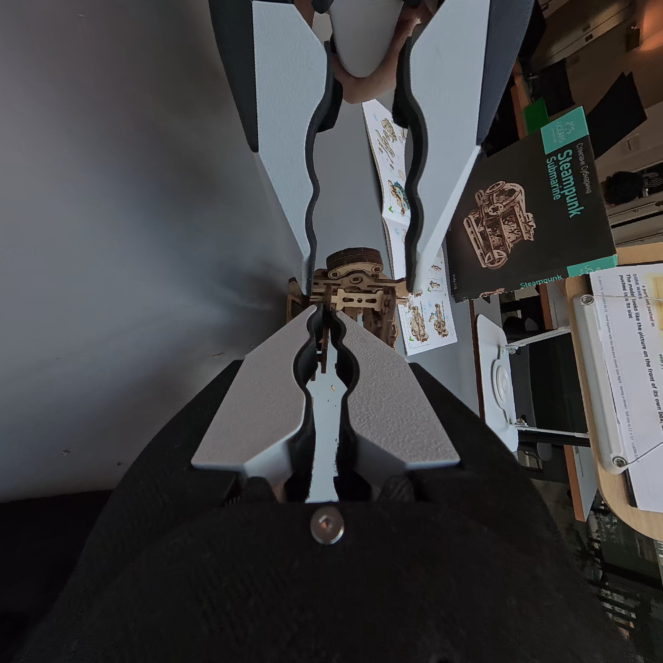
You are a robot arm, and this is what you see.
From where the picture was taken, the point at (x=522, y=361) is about 49.0 inches away.
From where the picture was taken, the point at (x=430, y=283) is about 14.1 inches away.
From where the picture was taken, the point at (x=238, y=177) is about 7.2 inches away.
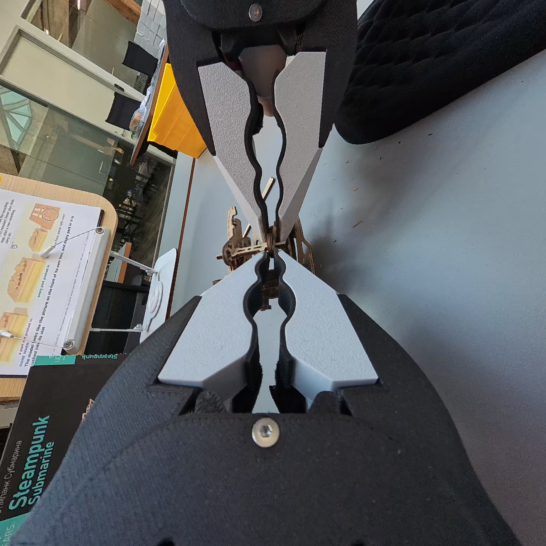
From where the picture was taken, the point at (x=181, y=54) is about 4.5 inches away.
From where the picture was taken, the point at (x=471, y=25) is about 5.0 inches away.
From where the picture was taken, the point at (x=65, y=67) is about 144.5 inches away.
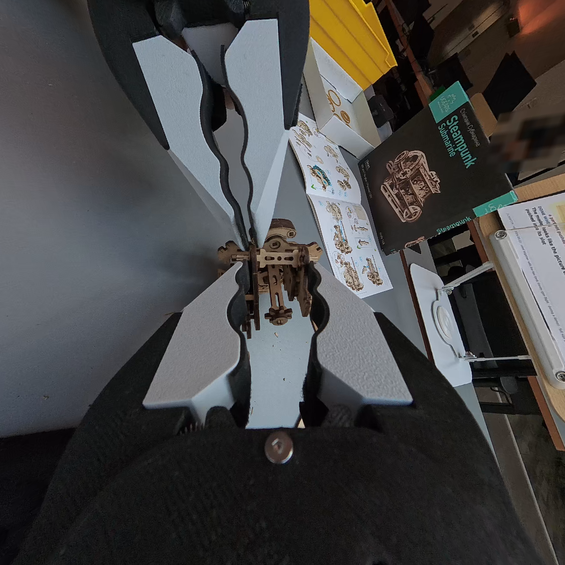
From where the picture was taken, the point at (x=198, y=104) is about 4.4 inches away.
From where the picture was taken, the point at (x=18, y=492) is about 3.6 inches away.
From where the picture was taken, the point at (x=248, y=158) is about 4.7 inches away.
